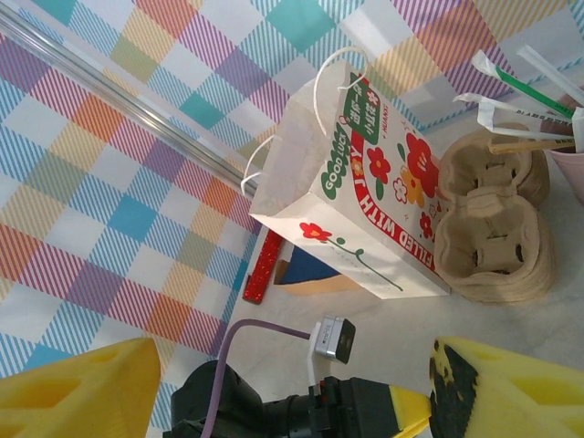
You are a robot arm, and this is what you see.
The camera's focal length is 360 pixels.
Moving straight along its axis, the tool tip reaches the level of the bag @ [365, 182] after 30.3 cm.
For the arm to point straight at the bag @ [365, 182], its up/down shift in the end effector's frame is 6.3 cm down.
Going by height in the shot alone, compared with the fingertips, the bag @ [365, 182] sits higher.
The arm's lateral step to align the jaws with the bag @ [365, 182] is 8.2 cm right.
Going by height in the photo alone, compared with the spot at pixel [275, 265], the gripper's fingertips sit lower.
